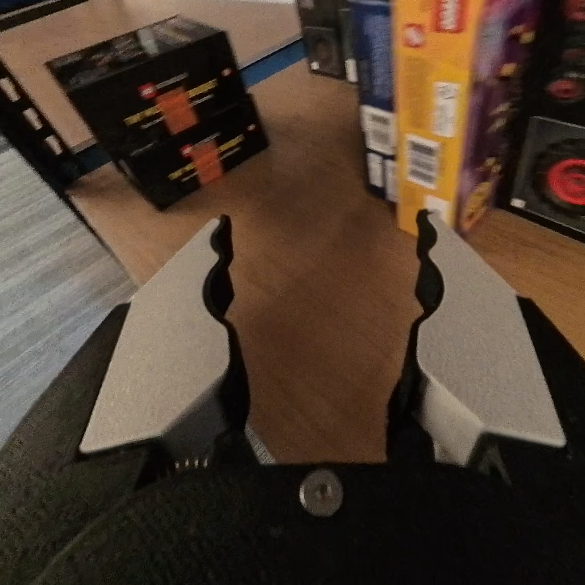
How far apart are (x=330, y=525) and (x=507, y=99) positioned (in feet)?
0.699

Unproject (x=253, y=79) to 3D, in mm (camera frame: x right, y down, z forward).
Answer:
(-61, -349, 548)

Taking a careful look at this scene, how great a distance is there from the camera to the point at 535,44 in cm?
15.6

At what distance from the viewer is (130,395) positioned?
0.074 metres

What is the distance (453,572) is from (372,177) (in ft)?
0.849

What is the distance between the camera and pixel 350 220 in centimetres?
27.4

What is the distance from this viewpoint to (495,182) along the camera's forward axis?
8.73 inches

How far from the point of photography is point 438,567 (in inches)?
1.85

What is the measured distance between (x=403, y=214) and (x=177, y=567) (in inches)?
9.06

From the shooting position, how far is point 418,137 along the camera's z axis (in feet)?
0.608

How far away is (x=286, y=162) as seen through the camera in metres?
0.345

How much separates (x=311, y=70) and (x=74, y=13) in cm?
122.2

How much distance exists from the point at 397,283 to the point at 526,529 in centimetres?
18.9

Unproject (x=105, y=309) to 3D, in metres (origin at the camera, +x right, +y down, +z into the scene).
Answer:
(-0.601, 0.039, 1.265)

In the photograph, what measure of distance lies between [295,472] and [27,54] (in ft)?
4.145

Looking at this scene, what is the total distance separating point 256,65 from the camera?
55.7 centimetres

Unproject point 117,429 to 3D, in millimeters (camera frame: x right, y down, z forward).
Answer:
(-29, 23, 69)

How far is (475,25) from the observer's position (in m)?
0.125
